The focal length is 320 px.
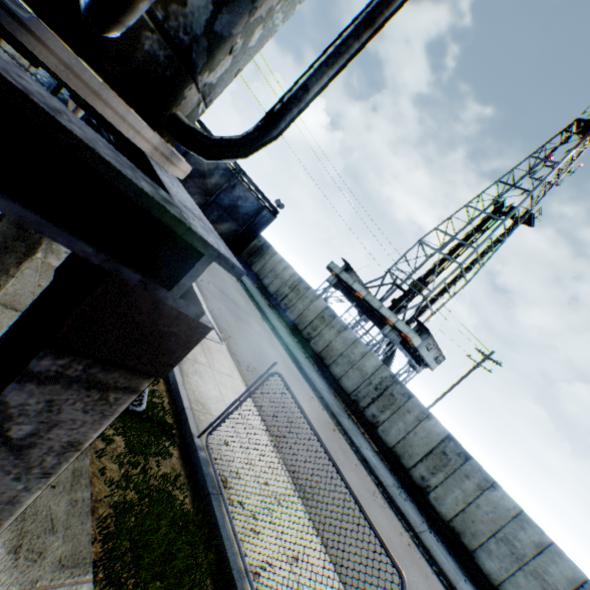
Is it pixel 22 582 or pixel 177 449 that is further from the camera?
pixel 177 449

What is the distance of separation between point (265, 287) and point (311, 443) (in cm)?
1778

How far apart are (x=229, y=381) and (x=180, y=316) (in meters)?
9.02

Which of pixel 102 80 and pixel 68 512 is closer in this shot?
pixel 102 80

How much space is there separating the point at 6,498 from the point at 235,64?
1885 millimetres

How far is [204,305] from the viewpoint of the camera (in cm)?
1301

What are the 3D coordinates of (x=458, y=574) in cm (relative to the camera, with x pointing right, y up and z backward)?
(618, -1060, -1199)

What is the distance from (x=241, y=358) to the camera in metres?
12.3

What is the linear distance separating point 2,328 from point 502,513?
701 inches

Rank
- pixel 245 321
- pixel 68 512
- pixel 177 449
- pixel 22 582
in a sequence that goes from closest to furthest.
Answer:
pixel 22 582 → pixel 68 512 → pixel 177 449 → pixel 245 321

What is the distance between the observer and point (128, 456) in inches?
194

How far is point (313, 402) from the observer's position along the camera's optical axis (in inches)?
599

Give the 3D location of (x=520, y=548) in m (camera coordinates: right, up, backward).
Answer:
(8.86, -10.00, -12.54)

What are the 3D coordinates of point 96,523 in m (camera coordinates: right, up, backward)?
(-2.44, -2.82, -3.83)

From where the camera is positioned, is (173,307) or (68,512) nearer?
(173,307)

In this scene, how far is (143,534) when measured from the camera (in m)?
4.02

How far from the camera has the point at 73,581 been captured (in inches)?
121

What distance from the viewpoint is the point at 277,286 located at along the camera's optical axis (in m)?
26.9

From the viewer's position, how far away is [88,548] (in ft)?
11.2

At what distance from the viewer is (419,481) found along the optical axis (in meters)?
15.3

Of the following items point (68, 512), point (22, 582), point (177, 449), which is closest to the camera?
point (22, 582)

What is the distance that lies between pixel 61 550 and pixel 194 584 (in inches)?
71.1

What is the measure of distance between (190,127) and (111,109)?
387 millimetres
